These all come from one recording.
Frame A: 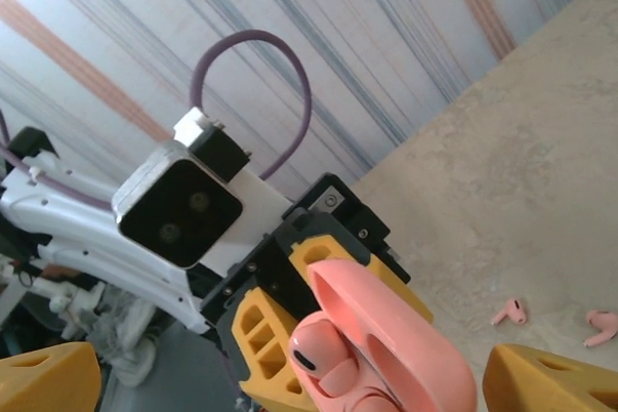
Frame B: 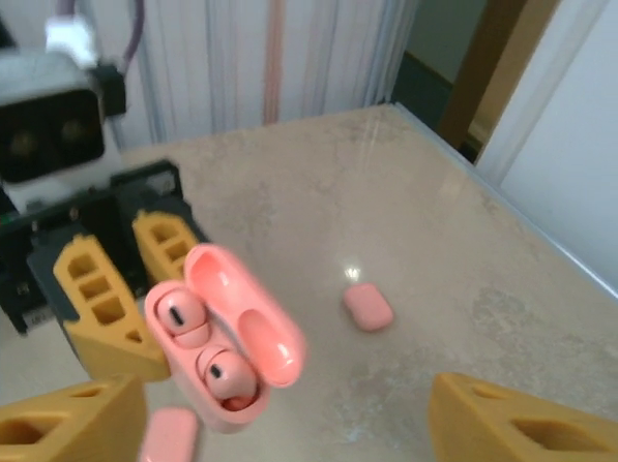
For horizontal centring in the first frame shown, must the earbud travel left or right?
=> left
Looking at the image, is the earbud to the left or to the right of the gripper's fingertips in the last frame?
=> left
